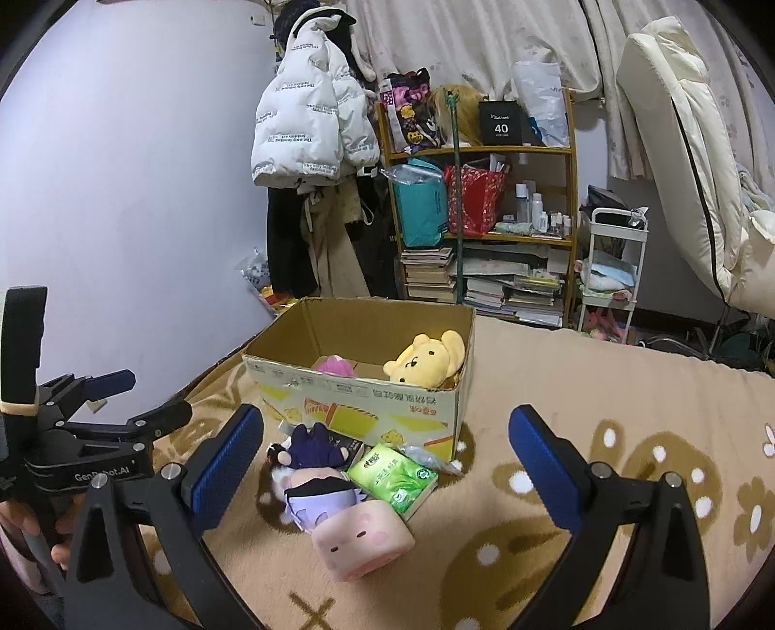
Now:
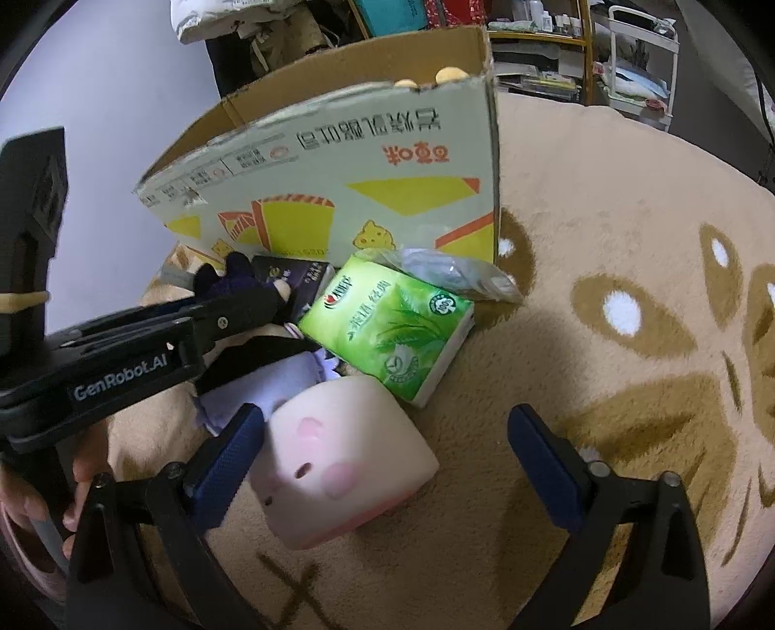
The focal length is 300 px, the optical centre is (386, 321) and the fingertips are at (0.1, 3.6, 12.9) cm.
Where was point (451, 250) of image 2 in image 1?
[430, 449]
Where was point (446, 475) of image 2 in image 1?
[416, 552]
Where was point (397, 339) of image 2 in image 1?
[400, 486]
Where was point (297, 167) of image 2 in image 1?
[367, 400]
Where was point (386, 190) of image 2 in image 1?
[405, 420]
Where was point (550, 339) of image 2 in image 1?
[476, 494]
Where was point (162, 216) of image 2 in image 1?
[259, 378]
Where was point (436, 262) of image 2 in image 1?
[422, 454]
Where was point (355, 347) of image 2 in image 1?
[378, 487]
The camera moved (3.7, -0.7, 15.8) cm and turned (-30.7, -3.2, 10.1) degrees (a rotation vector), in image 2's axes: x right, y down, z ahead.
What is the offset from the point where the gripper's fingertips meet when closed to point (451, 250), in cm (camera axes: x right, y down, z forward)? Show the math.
Match in image 1: (430, 449)
Lens distortion: too large to triangulate
Estimated depth: about 14.8 cm
Right of the camera: about 3.3 cm
Down from the camera: about -3.7 cm
Offset = (right, down, depth) - fingertips = (3.3, -3.7, 14.8) - (0.1, 3.6, 12.9) = (3.2, -7.3, 1.9) cm
Between the fingers? no
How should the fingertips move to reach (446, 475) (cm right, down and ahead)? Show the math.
Match in image 1: (416, 552)
Lens distortion: too large to triangulate
Estimated depth: about 12.5 cm
Right of the camera: about 2.8 cm
Down from the camera: about 7.2 cm
Offset = (right, down, depth) - fingertips = (2.8, 7.2, 12.5) - (0.1, 3.6, 12.9) = (2.7, 3.6, -0.4) cm
Between the fingers? no
